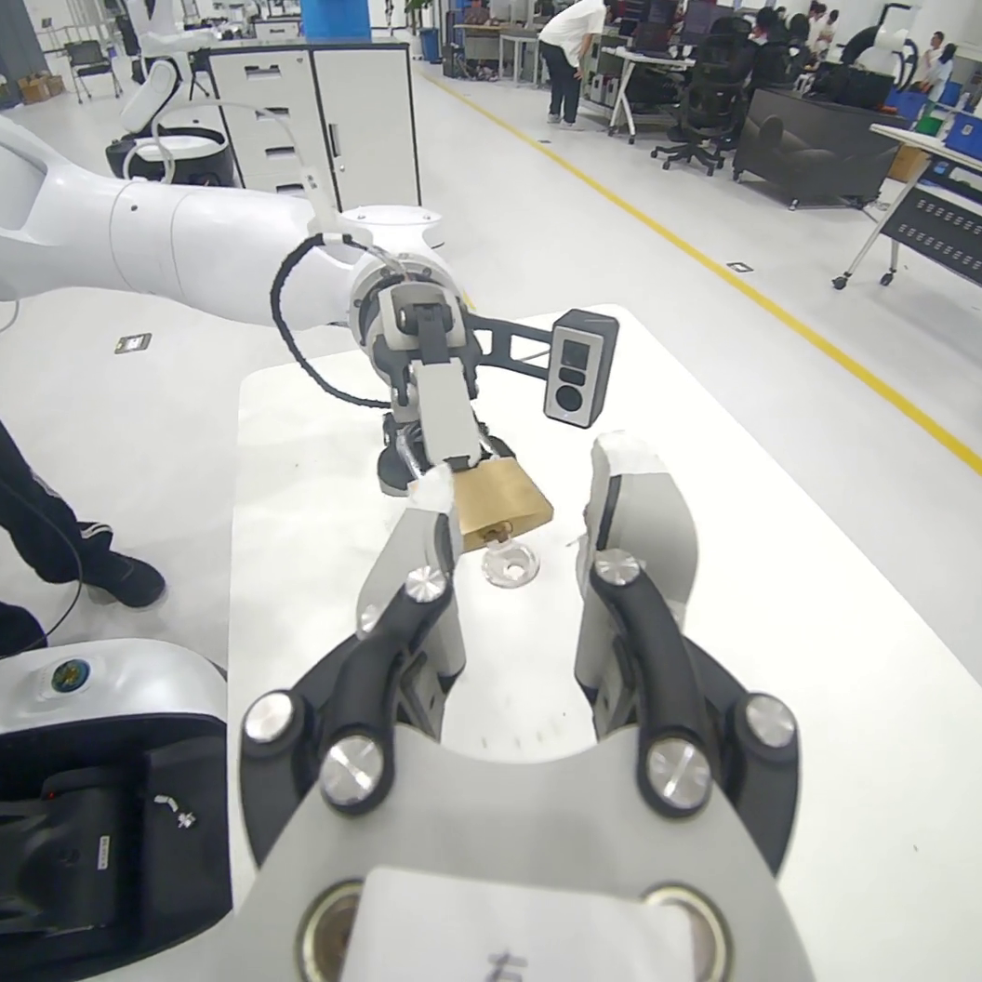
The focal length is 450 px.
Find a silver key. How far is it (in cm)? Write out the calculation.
Position in the image: (510, 559)
Edge pixels: (481, 563), (539, 563)
Apparent span = 539 - 481 = 58 px
Actual span ~ 5.6 cm
Depth = focal length * actual span / apparent span = 450 * 5.6 / 58 = 43.4 cm
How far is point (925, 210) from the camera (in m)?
2.022
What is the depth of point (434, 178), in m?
3.431
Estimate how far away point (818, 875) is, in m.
0.269
